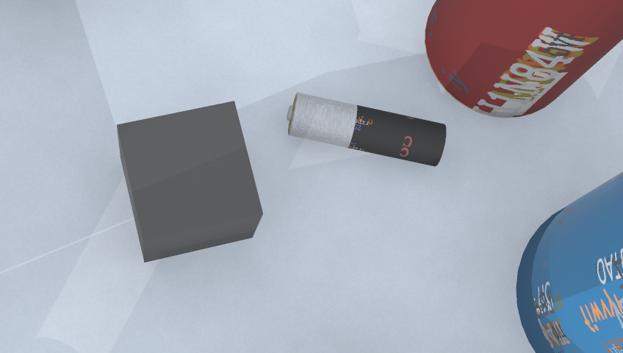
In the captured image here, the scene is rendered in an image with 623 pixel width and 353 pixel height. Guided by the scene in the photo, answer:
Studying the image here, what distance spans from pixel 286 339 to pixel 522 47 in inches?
4.52

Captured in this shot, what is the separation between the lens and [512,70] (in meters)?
0.316

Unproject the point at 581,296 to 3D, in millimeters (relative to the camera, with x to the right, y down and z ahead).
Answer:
(75, 33, 293)

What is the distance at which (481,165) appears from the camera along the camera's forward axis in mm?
354

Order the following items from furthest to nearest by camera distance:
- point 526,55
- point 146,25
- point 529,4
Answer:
point 146,25
point 526,55
point 529,4

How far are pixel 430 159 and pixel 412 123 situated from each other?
13 millimetres

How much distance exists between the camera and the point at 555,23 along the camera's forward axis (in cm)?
28.3

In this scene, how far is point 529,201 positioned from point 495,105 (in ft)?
0.115

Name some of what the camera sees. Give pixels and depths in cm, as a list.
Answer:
- battery (366,129): 33.6 cm

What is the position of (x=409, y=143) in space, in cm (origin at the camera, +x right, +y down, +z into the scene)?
(3.1, -1.0, 33.8)

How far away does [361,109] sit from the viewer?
339 mm

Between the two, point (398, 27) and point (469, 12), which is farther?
point (398, 27)

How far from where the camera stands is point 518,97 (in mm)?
335

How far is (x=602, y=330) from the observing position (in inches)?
11.32

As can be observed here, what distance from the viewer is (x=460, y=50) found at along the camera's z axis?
1.078ft

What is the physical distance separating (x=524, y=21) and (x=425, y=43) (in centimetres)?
7.1

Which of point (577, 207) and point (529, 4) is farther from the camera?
point (577, 207)

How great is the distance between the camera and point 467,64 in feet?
1.083
